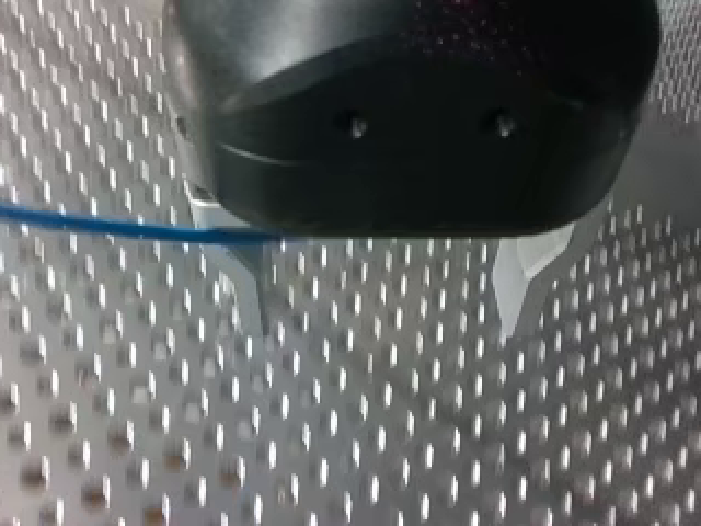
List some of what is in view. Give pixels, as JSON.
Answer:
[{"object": "blue cable", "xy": [62, 220]}]

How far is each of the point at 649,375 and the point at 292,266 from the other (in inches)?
7.00

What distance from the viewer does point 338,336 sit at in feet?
0.914

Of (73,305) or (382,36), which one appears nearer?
(382,36)

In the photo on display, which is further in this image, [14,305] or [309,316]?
[309,316]

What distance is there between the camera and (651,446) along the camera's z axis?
29.4 cm

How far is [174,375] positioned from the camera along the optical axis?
244 millimetres

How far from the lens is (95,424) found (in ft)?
0.735

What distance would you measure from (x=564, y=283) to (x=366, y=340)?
0.394ft

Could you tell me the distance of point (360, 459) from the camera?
0.807 feet

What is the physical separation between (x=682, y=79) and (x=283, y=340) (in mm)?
446

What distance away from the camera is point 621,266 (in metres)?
0.367

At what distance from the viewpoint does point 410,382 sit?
0.905 ft

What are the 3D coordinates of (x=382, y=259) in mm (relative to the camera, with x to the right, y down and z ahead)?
(15, -2, 314)

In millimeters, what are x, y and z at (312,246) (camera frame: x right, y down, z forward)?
(-18, -8, 306)

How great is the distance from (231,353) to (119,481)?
0.063 metres

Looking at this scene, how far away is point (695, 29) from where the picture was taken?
624mm
